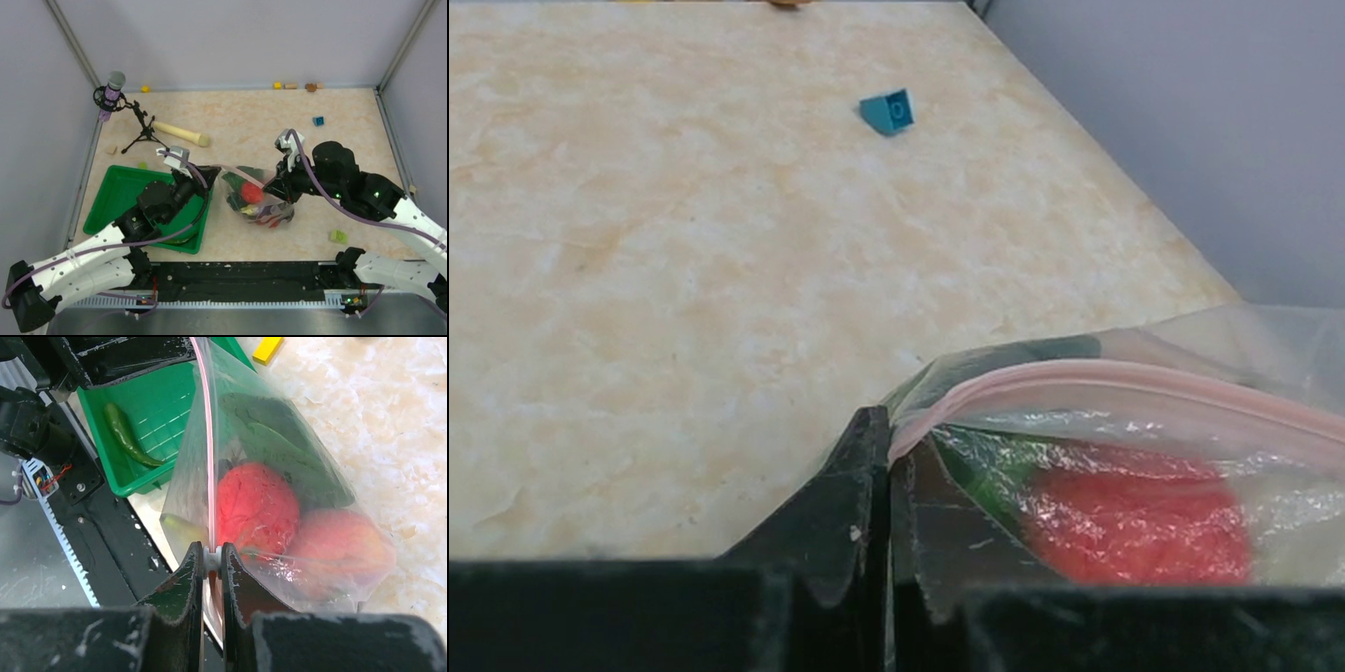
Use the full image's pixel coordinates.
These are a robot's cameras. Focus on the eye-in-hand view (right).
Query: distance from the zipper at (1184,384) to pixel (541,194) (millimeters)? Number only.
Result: 436
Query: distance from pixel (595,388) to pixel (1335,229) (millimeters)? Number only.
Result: 658
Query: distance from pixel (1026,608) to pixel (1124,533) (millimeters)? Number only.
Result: 149
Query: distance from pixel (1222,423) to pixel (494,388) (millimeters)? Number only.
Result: 356
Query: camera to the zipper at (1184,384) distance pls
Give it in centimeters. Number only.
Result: 15.9
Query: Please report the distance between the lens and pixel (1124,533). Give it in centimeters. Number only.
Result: 17.1
